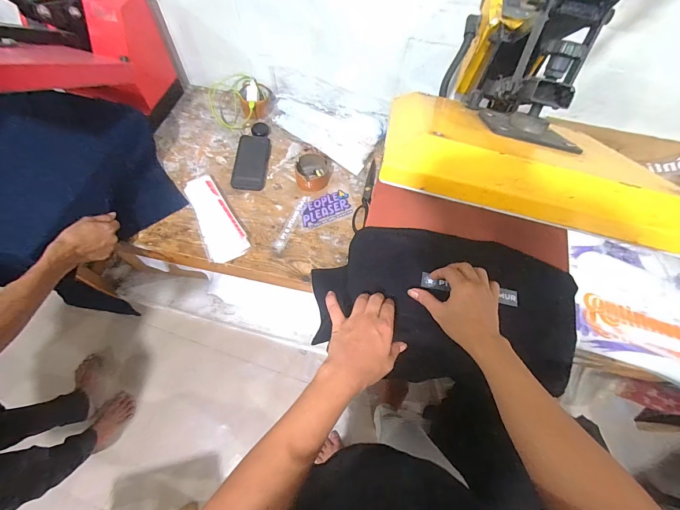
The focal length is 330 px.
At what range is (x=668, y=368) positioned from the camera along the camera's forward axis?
65.1cm

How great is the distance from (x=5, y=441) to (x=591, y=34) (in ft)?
5.305

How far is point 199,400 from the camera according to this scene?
1259mm

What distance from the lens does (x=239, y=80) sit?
0.900 metres

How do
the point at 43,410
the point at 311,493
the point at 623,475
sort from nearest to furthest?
the point at 623,475 < the point at 311,493 < the point at 43,410

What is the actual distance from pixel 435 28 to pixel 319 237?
20.61 inches

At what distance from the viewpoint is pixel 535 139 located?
447 millimetres

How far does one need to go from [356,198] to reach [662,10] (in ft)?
2.160

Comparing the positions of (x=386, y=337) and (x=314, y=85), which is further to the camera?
(x=314, y=85)

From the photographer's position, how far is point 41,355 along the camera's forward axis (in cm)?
125.2

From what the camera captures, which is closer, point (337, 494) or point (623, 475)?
point (623, 475)

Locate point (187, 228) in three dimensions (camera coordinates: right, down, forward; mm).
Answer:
(-357, -61, 760)

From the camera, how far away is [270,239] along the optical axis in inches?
29.72

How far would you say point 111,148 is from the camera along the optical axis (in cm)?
71.2

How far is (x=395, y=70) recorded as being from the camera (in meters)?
0.808

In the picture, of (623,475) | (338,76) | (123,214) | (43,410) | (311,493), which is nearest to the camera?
(623,475)

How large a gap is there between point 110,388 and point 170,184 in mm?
939

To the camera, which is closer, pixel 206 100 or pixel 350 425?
pixel 206 100

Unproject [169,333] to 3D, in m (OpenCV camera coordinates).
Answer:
(-0.722, 0.331, 1.374)

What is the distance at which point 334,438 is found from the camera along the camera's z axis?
1226mm

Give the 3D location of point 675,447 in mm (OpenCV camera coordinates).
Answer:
(1222, 701, 1187)

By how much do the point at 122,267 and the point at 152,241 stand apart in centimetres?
93.7

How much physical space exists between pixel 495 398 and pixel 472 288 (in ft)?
0.491
